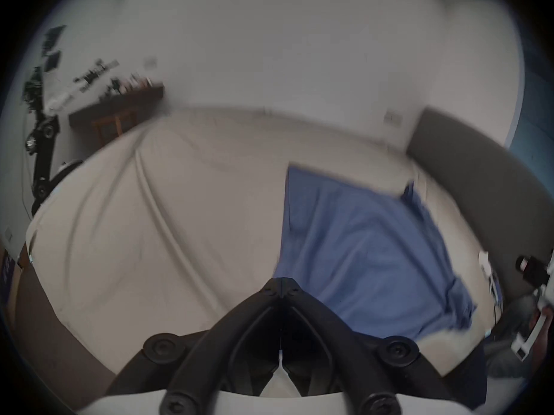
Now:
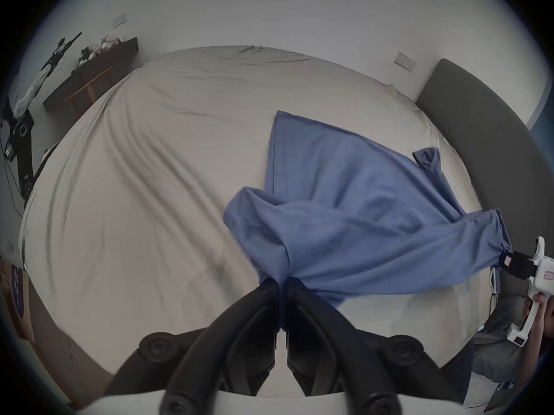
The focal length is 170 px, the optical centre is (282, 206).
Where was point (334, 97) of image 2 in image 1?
[332, 158]
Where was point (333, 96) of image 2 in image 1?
[332, 157]
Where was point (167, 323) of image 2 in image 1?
[201, 326]
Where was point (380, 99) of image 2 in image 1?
[371, 154]
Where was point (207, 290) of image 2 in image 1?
[240, 299]
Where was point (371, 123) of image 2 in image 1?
[364, 177]
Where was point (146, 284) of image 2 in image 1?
[184, 294]
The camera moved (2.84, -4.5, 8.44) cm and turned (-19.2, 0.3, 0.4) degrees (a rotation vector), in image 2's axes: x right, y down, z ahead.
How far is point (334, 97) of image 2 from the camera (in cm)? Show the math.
In image 1: (332, 158)
Lens distortion: too large to triangulate
Depth ≈ 49.8 cm
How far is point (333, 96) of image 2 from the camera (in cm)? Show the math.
In image 1: (332, 157)
Lens distortion: too large to triangulate
Depth ≈ 50.2 cm
